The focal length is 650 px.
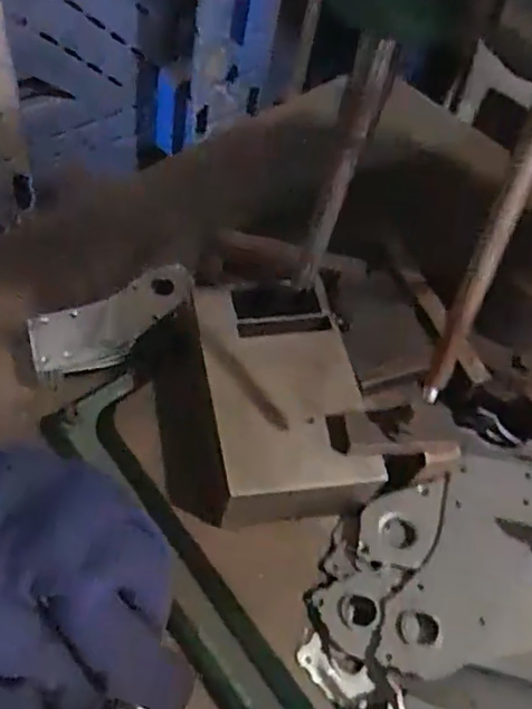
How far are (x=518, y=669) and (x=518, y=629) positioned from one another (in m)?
0.023

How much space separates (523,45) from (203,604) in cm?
44.2

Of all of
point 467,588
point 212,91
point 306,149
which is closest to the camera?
point 467,588

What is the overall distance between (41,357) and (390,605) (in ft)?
1.176

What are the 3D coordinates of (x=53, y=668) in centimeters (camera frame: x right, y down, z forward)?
(-9.8, 14.1, 30.1)

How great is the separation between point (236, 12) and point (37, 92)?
0.320 meters

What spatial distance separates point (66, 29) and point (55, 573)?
81.6cm

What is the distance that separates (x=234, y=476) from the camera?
47.6 centimetres

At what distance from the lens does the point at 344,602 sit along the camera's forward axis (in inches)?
20.05

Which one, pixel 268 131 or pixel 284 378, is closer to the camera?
pixel 284 378

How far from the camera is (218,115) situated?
3.410ft

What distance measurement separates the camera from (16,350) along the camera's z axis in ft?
2.129

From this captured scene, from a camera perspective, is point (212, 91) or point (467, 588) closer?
point (467, 588)

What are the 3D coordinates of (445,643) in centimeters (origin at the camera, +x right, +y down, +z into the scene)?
(11.3, 18.7, 47.9)

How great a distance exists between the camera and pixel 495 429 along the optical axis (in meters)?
0.551

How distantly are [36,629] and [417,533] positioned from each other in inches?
12.46

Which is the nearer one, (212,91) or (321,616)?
(321,616)

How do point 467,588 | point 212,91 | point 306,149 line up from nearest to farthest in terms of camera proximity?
point 467,588, point 306,149, point 212,91

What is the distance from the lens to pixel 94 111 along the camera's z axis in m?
0.991

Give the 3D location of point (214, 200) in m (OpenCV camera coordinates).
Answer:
(-0.076, -0.220, 0.895)

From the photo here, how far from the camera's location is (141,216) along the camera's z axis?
88.1cm

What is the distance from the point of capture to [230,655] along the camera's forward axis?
1.699ft

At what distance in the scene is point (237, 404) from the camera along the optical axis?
0.510 m
